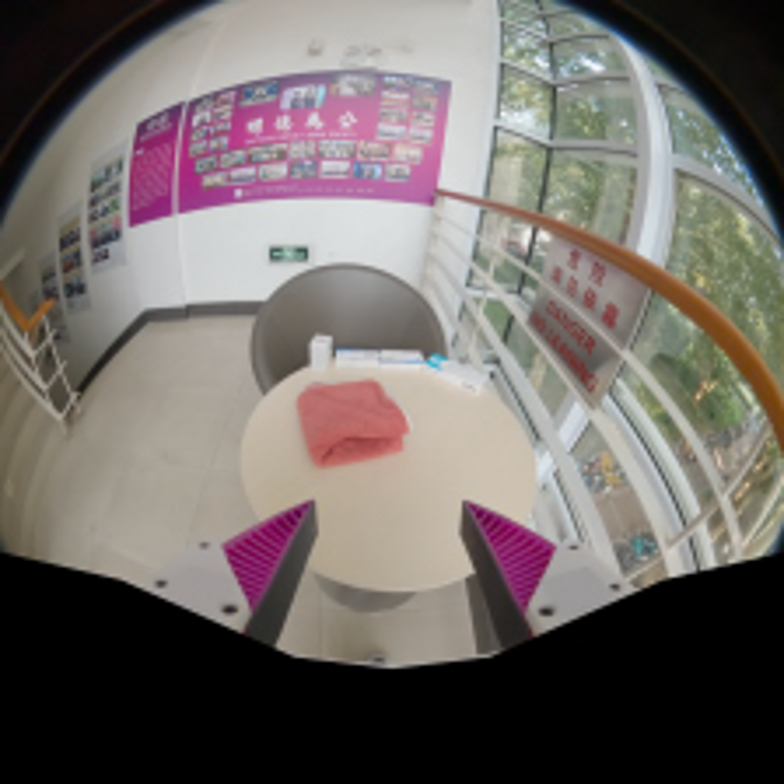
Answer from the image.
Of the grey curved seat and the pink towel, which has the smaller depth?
pink towel
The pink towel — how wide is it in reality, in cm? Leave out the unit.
17.5
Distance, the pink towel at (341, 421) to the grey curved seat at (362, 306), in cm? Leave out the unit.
90.7
